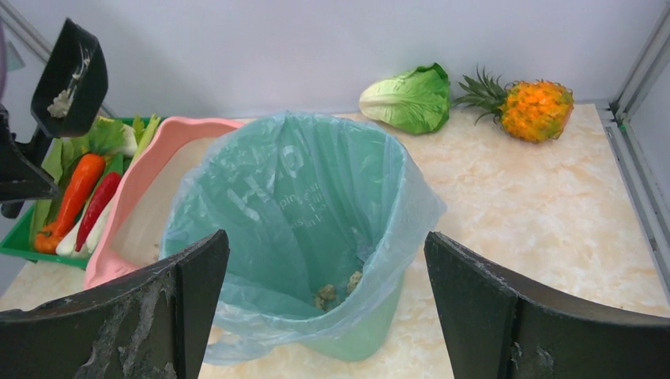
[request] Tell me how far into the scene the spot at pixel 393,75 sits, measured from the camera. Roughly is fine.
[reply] 0.68 m
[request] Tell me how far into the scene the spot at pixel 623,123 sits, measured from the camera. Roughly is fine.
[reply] 0.62 m
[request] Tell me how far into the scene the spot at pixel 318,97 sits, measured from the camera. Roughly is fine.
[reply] 0.77 m
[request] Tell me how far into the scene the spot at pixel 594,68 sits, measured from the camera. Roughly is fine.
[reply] 0.60 m
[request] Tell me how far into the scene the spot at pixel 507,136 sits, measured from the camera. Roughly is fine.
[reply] 0.63 m
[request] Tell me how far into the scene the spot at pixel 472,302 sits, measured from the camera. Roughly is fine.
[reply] 0.10 m
